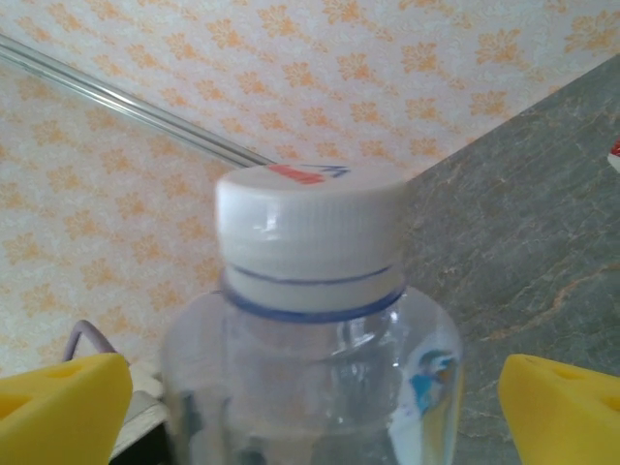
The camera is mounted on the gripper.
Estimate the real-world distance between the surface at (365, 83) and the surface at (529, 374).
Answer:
548 mm.
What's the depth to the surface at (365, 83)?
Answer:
568 mm.
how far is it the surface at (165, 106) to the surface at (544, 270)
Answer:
716 mm.
